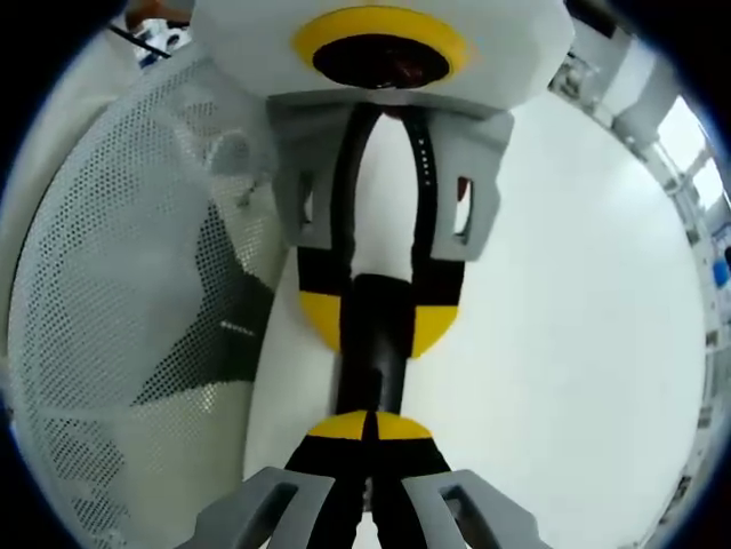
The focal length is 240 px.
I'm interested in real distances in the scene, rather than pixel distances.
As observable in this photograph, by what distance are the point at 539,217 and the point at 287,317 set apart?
0.252 m

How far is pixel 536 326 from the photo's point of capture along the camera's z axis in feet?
0.542

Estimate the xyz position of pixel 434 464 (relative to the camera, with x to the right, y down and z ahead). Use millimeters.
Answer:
(23, 58, 63)

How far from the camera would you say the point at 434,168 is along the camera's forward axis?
0.084 m

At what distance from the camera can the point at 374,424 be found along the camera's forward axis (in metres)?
0.098

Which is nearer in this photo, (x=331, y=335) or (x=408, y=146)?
(x=331, y=335)

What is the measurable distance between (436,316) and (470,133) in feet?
0.288

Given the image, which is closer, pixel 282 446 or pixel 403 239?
pixel 282 446

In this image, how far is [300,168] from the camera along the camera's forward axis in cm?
9.0

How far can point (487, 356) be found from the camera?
0.161 meters

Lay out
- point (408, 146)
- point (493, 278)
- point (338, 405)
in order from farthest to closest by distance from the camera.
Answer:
point (408, 146)
point (493, 278)
point (338, 405)

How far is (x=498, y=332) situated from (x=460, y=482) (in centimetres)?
14.0

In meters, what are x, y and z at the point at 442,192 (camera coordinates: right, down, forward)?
(0.030, -0.039, 0.088)

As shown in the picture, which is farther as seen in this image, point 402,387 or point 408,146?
point 408,146

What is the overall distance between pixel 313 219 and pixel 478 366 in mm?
148

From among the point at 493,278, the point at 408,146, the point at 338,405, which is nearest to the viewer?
the point at 338,405

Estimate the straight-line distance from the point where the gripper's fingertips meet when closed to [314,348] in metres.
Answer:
0.057

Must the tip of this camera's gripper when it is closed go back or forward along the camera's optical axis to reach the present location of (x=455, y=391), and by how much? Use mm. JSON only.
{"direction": "forward", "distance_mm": 27}

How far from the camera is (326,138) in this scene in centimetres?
8.0

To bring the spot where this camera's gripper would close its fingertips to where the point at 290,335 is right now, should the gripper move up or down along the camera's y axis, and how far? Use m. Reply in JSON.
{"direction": "up", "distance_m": 0.024}

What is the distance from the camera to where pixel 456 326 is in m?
0.167

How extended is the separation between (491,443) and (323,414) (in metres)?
0.131

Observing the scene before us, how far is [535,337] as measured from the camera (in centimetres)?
16.3

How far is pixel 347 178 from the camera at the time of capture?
101mm

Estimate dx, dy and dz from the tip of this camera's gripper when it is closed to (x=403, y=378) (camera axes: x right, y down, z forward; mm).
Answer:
(13, 1, 19)

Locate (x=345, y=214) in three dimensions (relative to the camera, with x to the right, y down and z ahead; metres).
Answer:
(-0.010, -0.036, 0.110)

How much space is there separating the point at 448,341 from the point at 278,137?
16.1 centimetres
